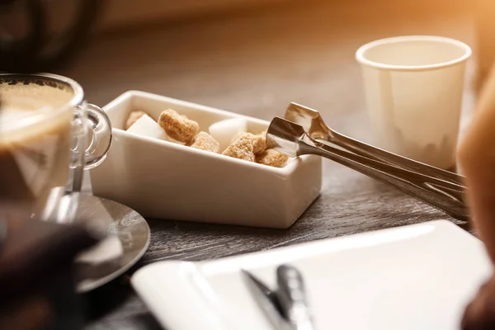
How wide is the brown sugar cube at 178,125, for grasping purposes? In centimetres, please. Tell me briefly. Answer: 1.5 centimeters or so.
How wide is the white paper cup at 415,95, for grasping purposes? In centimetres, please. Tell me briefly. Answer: 7.7 centimeters or so.
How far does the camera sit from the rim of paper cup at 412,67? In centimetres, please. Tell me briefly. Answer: Its depth is about 61.0 centimeters.
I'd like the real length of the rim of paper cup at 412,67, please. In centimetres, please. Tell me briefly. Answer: I make the rim of paper cup at 412,67 about 7.0 centimeters.
